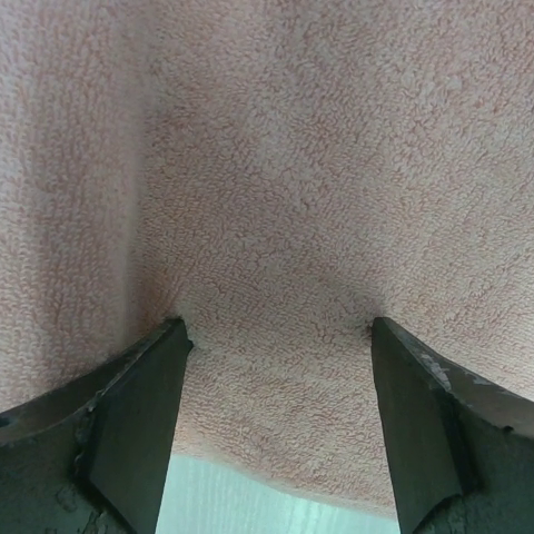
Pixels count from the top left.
> Is the separation between the pink towel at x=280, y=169 and the tool tip below 37 mm?
(A) Yes (B) No
B
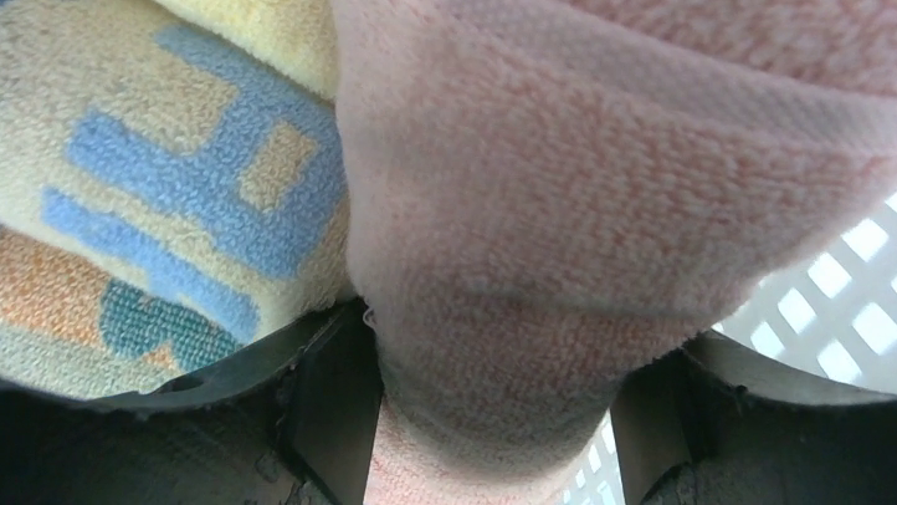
> Is the separation between the pink terry cloth towel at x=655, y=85 and the tool tip below 170 mm?
(A) Yes (B) No
A
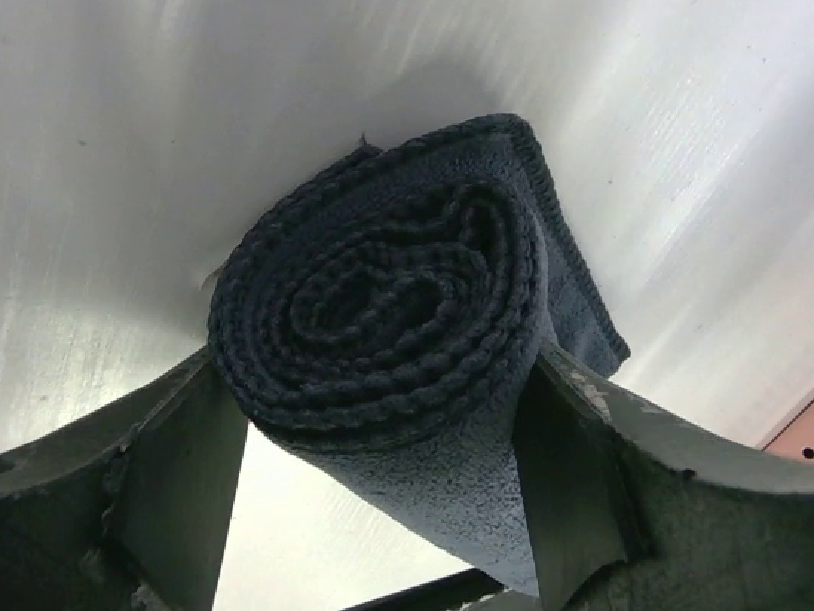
> Is the separation between the towel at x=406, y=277 and the tool tip below 50 mm?
(A) Yes (B) No
A
